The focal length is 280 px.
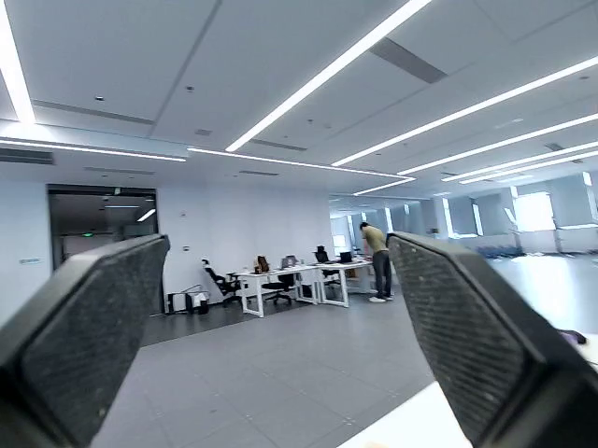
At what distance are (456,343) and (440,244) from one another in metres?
0.03

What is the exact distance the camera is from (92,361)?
0.07 metres

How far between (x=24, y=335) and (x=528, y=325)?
10.6 cm

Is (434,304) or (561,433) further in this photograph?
(434,304)

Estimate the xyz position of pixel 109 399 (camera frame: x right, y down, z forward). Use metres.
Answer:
(-0.052, 0.046, 0.079)

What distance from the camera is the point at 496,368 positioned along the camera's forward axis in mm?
63

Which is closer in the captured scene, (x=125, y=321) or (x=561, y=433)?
(x=561, y=433)

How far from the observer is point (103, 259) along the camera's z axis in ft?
0.24

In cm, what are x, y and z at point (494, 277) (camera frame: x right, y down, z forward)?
(4.7, 1.0, 6.7)

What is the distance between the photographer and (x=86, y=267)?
0.07m

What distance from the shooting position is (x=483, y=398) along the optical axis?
0.07 metres

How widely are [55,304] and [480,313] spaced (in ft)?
0.32

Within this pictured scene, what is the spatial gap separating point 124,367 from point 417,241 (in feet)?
0.31

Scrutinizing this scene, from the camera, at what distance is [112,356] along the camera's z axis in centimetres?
7.8

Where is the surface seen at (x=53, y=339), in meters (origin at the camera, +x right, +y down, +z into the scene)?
(-0.054, 0.023, 0.063)

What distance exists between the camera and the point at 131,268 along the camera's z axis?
0.269 feet

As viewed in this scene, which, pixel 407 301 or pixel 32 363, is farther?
pixel 407 301

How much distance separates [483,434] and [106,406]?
0.10 metres

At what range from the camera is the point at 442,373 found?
79mm

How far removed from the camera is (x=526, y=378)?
5.7cm
